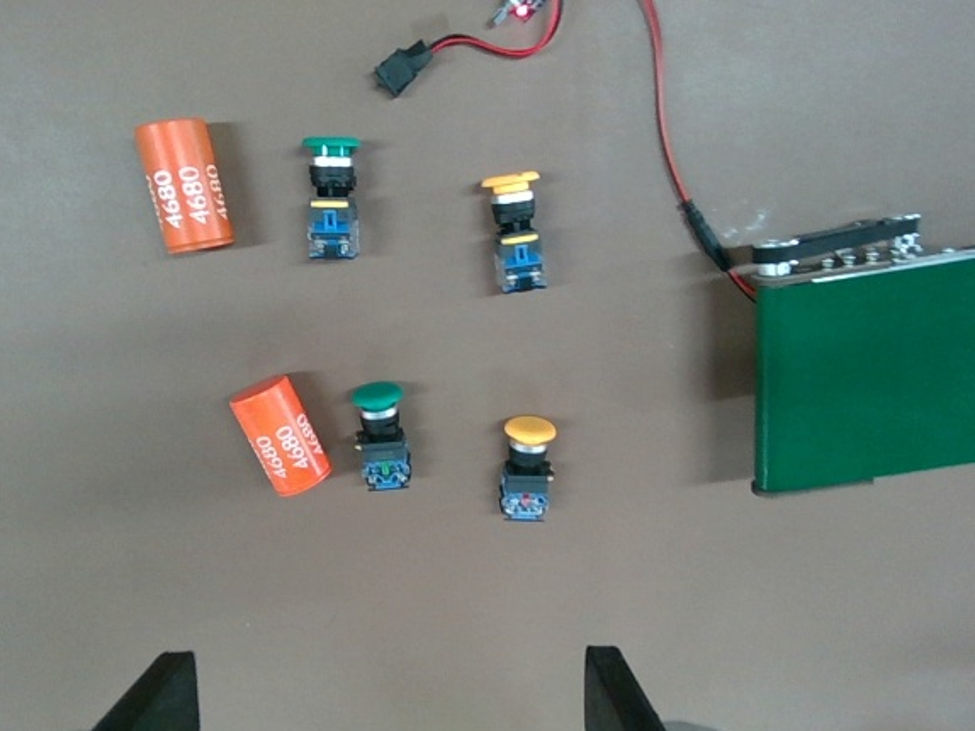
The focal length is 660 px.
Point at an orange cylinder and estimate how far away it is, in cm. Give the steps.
Location: (177, 148)
Edges: (168, 120), (200, 248)
Apparent span = √((200 − 168)² + (248 − 120)²) = 132 px
Actual span ≈ 8.0 cm
Distance from the camera = focal length × actual span / apparent span = 660 × 8.0 / 132 = 40.0 cm
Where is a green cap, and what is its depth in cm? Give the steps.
Location: (372, 398)
Edges: (352, 400), (402, 393)
Apparent span = √((402 − 352)² + (400 − 393)²) = 50 px
Actual span ≈ 3.7 cm
Distance from the camera = focal length × actual span / apparent span = 660 × 3.7 / 50 = 48.8 cm
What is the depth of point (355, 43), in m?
0.429
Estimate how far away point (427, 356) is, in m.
0.502
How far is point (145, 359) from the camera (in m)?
0.495
